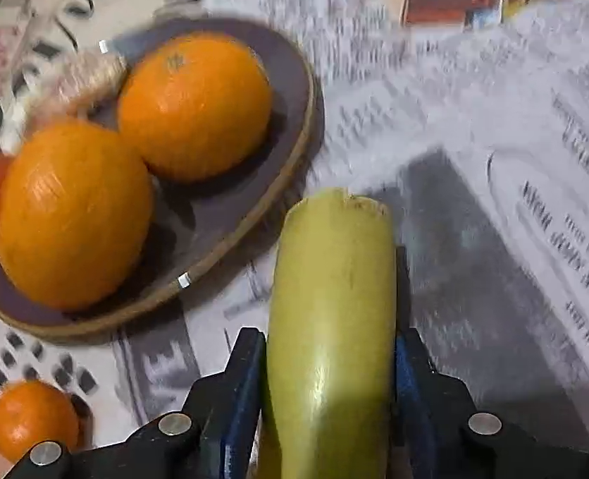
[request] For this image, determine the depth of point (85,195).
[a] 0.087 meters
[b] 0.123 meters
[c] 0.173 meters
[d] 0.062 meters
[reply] b
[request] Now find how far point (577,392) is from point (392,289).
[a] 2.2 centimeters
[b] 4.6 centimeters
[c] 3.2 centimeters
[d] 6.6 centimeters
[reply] d
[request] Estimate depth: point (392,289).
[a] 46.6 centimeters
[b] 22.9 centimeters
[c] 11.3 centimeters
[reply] c
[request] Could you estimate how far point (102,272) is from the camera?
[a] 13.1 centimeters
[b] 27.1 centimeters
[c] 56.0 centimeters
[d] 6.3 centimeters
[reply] a
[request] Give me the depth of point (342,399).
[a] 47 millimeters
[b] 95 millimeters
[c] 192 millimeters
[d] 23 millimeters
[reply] b
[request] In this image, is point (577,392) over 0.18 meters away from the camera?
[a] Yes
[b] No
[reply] b
